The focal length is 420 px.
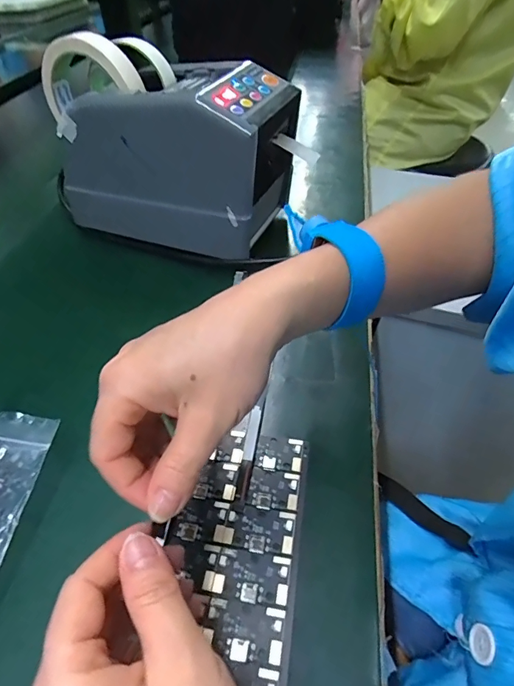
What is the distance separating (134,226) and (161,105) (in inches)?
4.58

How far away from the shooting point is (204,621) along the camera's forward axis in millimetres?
190

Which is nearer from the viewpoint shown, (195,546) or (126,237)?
(195,546)

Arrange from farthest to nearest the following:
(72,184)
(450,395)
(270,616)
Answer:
1. (450,395)
2. (72,184)
3. (270,616)

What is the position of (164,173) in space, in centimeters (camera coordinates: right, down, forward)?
(-7.8, -14.2, 34.6)

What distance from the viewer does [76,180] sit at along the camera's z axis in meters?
0.39

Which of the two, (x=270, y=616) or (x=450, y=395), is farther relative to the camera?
(x=450, y=395)

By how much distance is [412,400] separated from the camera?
27.03 inches

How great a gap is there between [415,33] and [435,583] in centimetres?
88.4

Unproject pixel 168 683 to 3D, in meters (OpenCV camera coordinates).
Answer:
(-0.025, 0.096, 0.118)

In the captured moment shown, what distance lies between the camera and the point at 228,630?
0.19 m

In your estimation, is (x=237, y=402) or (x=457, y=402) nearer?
(x=237, y=402)

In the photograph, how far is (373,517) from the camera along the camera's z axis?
221mm

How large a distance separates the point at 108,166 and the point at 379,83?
82.9cm

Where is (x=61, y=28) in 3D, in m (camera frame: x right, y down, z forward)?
(-0.687, -1.103, 1.445)

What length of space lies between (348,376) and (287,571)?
13.0cm

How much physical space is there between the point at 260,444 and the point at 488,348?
135mm

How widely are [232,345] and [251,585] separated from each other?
0.12 m

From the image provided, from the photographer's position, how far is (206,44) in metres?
0.91

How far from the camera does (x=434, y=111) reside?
911 mm

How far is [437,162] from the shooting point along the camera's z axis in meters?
1.04

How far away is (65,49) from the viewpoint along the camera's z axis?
33.5 centimetres

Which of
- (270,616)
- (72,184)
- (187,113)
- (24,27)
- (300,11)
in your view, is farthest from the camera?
(24,27)
